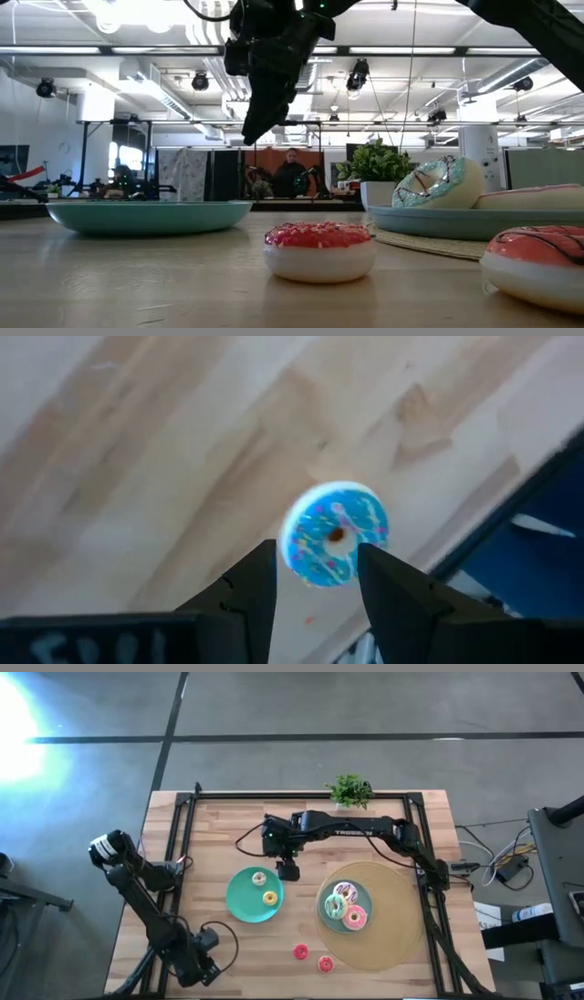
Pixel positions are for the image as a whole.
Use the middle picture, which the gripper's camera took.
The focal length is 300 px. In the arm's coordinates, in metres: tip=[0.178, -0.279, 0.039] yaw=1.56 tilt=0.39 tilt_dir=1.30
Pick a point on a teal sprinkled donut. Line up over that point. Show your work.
Teal sprinkled donut: at (333, 546)
Going straight down, the gripper lands at: (305, 533)
Error right in the picture ≈ 0.013 m
Error up in the picture ≈ -0.008 m
Picture right, in the arm's axes = (cos(yaw), sin(yaw)) = (cos(1.56), sin(1.56)) = (0.011, 1.000)
Picture up, in the arm's axes = (-sin(yaw), cos(yaw)) = (-1.000, 0.011)
Move = error right × picture right + error up × picture up = 0.013 × (0.011, 1.000) + (-0.008) × (-1.000, 0.011) = (0.008, 0.013) m
Goal = tip + move = (0.178, -0.279) + (0.008, 0.013) = (0.186, -0.266) m
Length of the move = √(0.008² + 0.013²) = 0.015 m
Lined up to begin with (within 0.02 m)? 0.015 < 0.02, so yes
